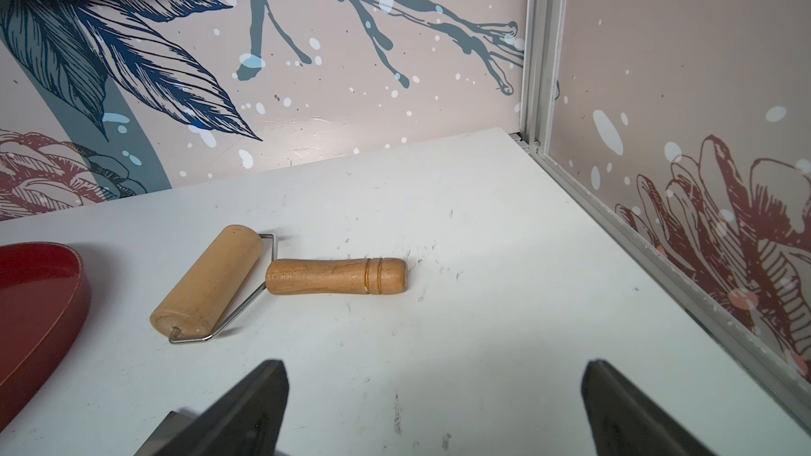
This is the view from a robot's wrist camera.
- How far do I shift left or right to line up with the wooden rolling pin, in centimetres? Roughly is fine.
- left: 19 cm
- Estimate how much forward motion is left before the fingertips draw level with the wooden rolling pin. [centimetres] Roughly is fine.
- 11 cm
